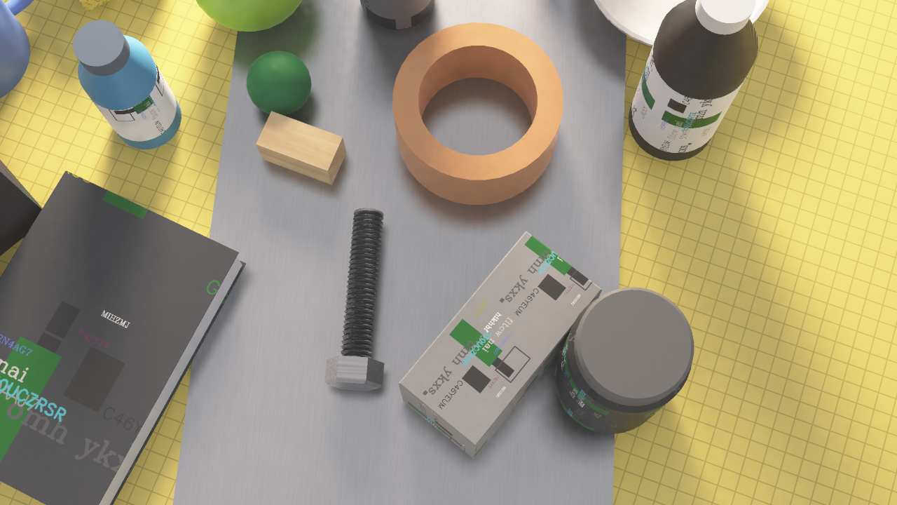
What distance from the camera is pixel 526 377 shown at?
0.652 meters

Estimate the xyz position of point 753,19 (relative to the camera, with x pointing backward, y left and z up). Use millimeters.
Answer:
(-748, -202, 154)

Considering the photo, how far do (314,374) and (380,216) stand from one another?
0.109m

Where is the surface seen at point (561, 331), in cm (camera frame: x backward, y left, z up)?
(-66.0, -6.6, -4.6)

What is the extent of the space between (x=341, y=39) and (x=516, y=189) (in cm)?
16.5

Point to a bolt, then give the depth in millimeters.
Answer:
(359, 309), 705 millimeters

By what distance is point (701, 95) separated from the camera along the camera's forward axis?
65.8cm

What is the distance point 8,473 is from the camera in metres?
0.676

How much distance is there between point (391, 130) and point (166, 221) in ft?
0.527

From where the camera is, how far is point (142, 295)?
0.707 m

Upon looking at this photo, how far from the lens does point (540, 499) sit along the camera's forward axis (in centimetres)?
69.6

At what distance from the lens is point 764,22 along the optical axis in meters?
0.788

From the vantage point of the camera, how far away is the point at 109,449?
2.230 ft

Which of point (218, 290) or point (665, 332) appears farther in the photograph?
point (218, 290)

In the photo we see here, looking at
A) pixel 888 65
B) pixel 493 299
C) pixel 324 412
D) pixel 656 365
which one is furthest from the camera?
pixel 888 65

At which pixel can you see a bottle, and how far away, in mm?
[126,85], 684 mm

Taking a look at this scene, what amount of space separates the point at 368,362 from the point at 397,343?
3.9cm

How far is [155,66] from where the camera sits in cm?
70.8

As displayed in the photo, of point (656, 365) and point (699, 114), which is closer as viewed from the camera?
point (656, 365)
